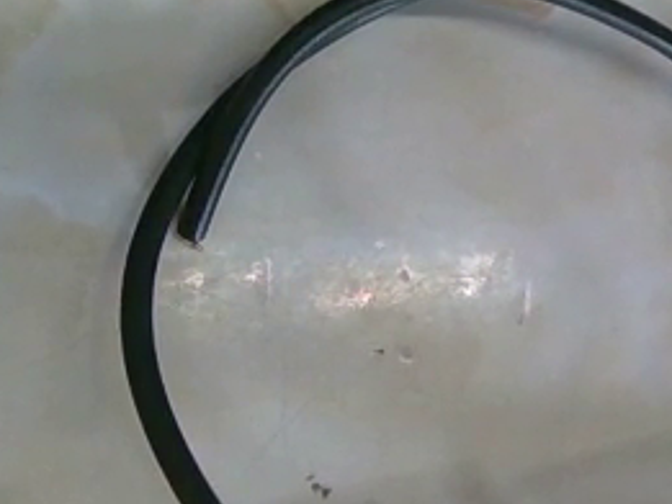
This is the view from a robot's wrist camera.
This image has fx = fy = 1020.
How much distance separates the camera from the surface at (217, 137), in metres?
0.115 metres
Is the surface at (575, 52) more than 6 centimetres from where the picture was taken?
yes
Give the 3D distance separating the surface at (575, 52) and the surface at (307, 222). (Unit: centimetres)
4.4 centimetres
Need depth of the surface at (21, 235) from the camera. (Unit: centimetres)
11.1 centimetres
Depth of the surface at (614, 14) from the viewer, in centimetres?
13.1 centimetres
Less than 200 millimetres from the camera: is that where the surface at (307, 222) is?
yes
